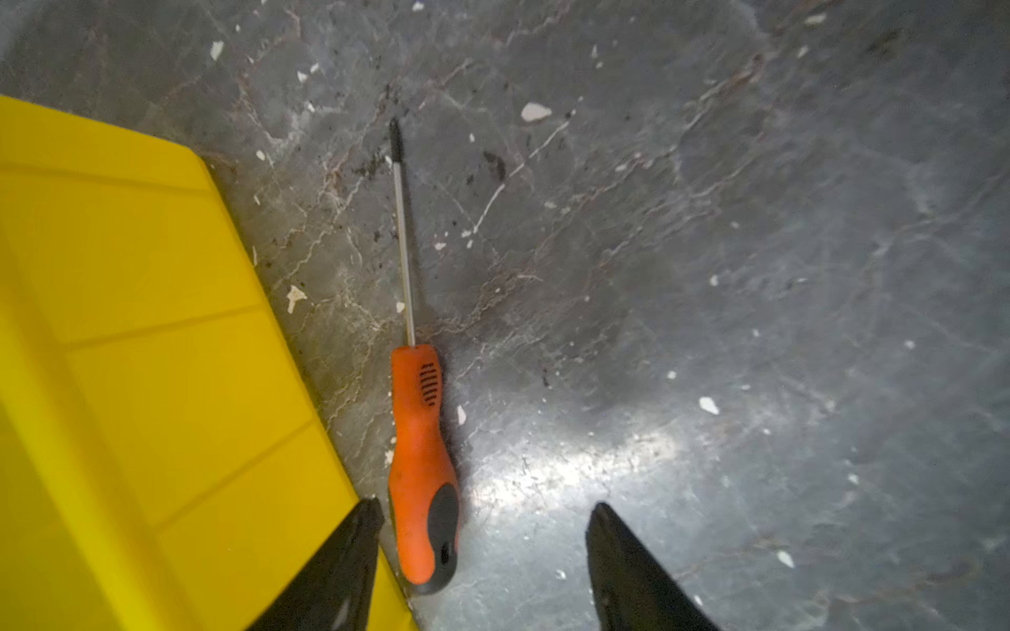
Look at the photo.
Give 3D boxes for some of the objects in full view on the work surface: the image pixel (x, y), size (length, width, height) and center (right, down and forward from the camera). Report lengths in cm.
orange screwdriver: [423, 489]; [15.0, 2.1, 2.4]; [-3.5, 1.5, 12.2] cm

